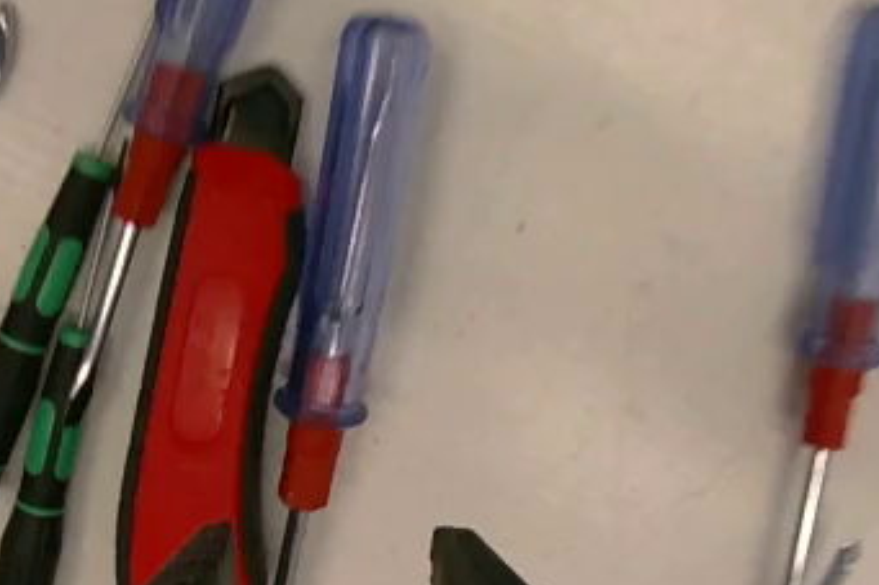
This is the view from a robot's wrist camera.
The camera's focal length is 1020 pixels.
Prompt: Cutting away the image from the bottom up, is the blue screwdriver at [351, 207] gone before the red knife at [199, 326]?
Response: no

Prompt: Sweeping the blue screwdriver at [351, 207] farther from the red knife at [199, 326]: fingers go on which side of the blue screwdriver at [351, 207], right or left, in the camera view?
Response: left

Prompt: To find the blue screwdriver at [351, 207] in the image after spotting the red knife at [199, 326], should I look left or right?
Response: right

